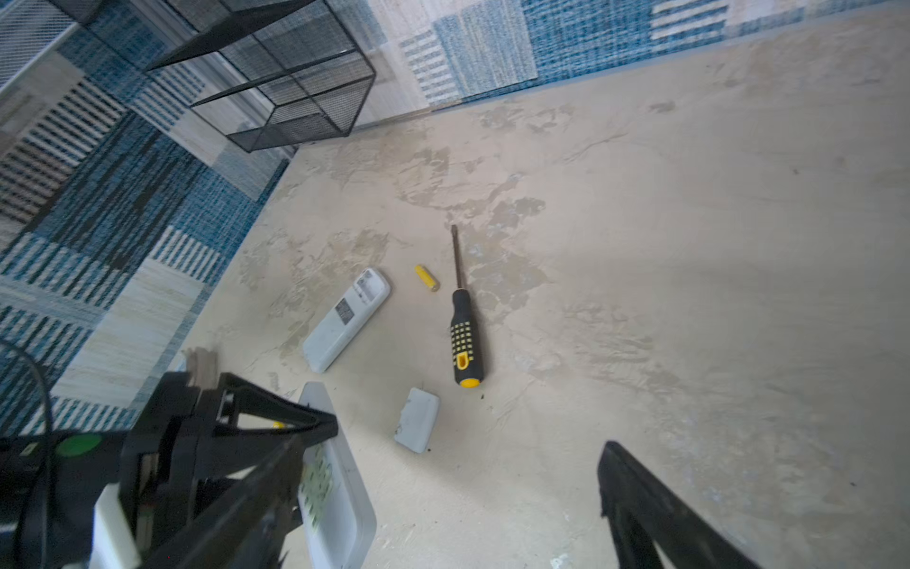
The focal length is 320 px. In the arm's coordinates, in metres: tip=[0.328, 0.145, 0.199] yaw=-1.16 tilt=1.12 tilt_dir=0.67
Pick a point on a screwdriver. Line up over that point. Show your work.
Screwdriver: at (466, 338)
Spot straight below the gripper: (567, 489)
Gap right in the picture ≈ -0.062 m
Gap up in the picture ≈ 0.111 m
Picture right, in the arm's axes = (cos(yaw), sin(yaw)) = (cos(-1.16), sin(-1.16)) = (0.399, -0.917)
Picture up, in the arm's axes = (-sin(yaw), cos(yaw)) = (0.917, 0.399)
Move = gap right * picture right + gap up * picture up = -0.062 * (0.399, -0.917) + 0.111 * (0.917, 0.399) = (0.077, 0.101) m
New position = tip + move = (0.328, 0.145) + (0.077, 0.101) = (0.405, 0.246) m
Length of the move = sqrt(0.077^2 + 0.101^2) = 0.127 m
Lined up before the move (within 0.02 m)? 0.127 >= 0.02, so no
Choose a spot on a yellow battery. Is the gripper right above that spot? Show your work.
Yellow battery: at (422, 271)
Spot straight below the gripper: (567, 489)
Gap right in the picture ≈ -0.121 m
Gap up in the picture ≈ 0.210 m
Picture right, in the arm's axes = (cos(yaw), sin(yaw)) = (cos(-1.16), sin(-1.16)) = (0.399, -0.917)
Picture up, in the arm's axes = (-sin(yaw), cos(yaw)) = (0.917, 0.399)
Move = gap right * picture right + gap up * picture up = -0.121 * (0.399, -0.917) + 0.210 * (0.917, 0.399) = (0.144, 0.195) m
New position = tip + move = (0.328, 0.145) + (0.144, 0.195) = (0.472, 0.340) m
Length of the move = sqrt(0.144^2 + 0.195^2) = 0.242 m
Lined up (within 0.02 m)? 0.242 >= 0.02, so no
